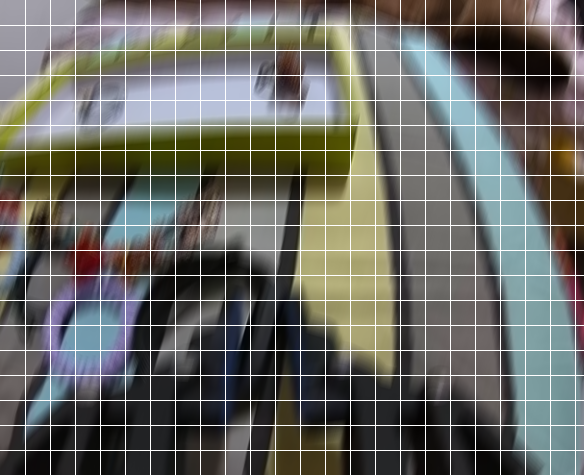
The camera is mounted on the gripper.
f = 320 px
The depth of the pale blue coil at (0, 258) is 14.0cm.
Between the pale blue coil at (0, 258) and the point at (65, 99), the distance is 19.9cm.
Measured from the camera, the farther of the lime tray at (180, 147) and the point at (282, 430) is the lime tray at (180, 147).
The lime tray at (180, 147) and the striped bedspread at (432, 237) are 14.2cm apart.
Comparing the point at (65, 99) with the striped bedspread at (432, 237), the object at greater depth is the point at (65, 99).
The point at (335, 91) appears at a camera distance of 22.1cm.
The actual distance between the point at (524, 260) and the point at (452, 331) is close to 6.4cm.
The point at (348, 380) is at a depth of 7.4cm.
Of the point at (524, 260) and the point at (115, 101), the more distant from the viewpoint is the point at (115, 101).
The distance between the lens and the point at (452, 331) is 12.0cm.
